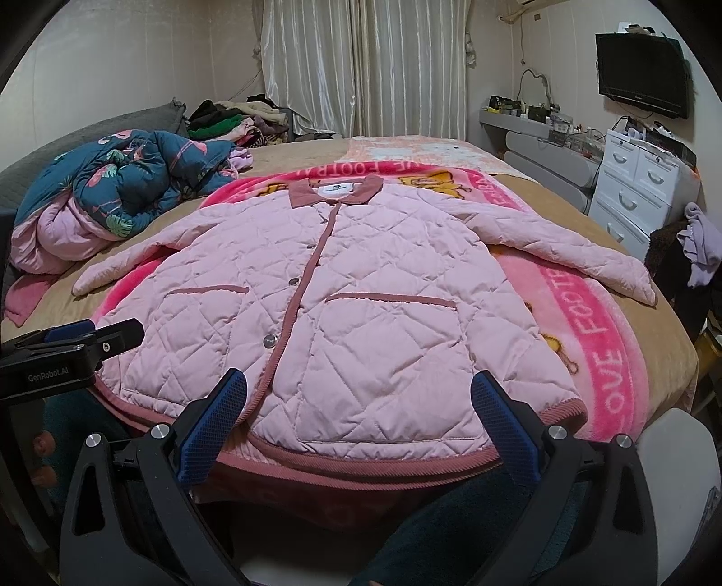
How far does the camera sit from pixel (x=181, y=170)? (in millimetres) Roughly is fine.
Estimated at 821 millimeters.
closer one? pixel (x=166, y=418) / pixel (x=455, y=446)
It looks like pixel (x=455, y=446) is nearer.
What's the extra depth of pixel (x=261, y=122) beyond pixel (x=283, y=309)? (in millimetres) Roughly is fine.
by 1698 millimeters
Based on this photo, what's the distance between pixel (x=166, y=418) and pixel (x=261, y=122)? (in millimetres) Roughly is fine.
Looks like 2537 millimeters.
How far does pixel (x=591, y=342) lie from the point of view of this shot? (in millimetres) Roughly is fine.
The camera is 259 millimeters from pixel (x=591, y=342).
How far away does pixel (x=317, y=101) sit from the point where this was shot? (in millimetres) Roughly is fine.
The depth is 2379 millimeters.
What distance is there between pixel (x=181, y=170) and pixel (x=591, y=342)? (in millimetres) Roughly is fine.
approx 1254 millimeters
